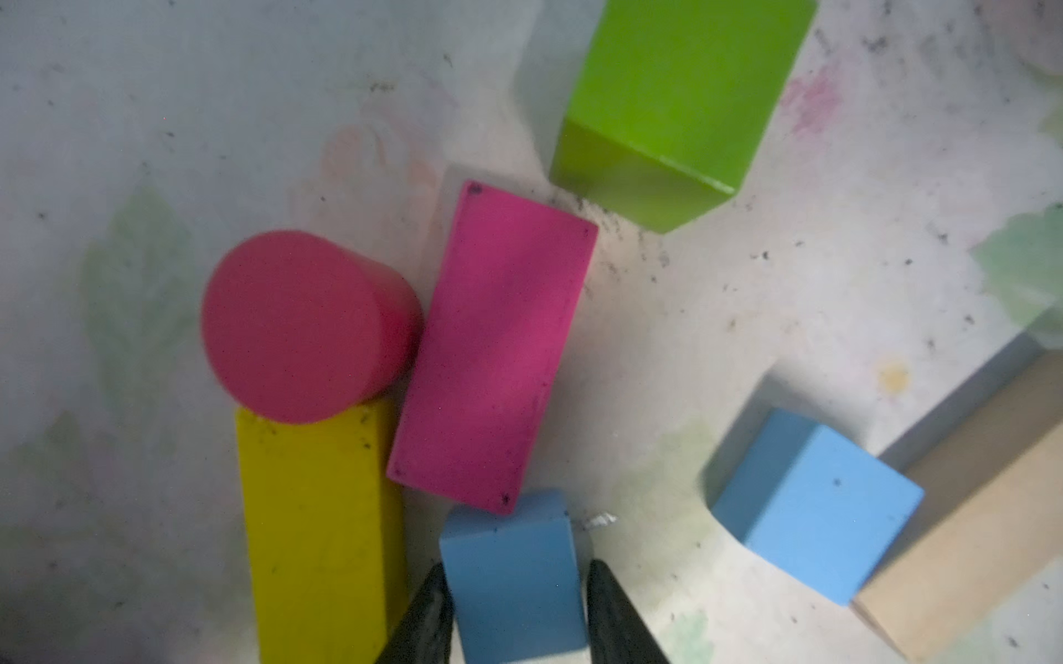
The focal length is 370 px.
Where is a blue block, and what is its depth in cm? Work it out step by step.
Position in the image: (814, 503)
Edges: (775, 565), (854, 443)
Size in pixels = √((854 - 775)² + (565 - 443)²) = 145 px
Real size ≈ 2.8 cm
Distance from the camera = focal length · real size / size in pixels = 370 · 2.8 / 145 = 7.1 cm
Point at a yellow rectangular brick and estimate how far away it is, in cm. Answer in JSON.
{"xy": [323, 503], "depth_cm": 7.2}
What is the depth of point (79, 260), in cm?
8.2
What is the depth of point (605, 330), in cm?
8.4
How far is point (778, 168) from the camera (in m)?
0.081
